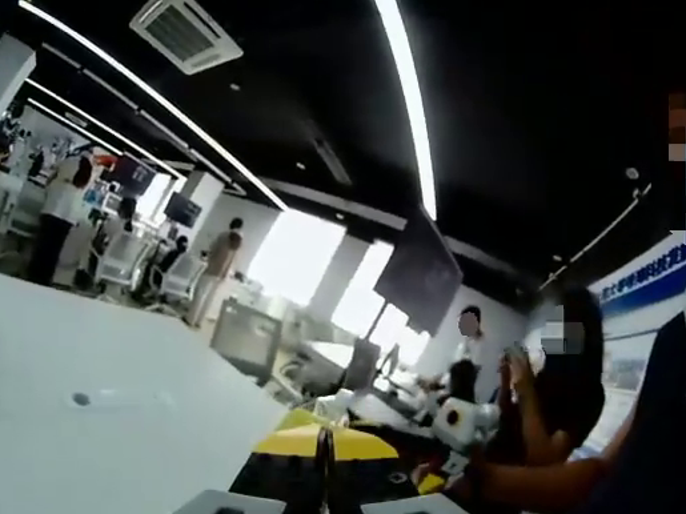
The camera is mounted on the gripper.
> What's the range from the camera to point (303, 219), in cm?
~592.3 centimetres
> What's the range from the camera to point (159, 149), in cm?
~559.4 centimetres
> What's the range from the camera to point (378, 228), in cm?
~542.4 centimetres
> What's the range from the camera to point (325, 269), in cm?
~548.6 centimetres
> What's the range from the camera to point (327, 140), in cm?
~347.9 centimetres
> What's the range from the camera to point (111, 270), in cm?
~195.1 centimetres
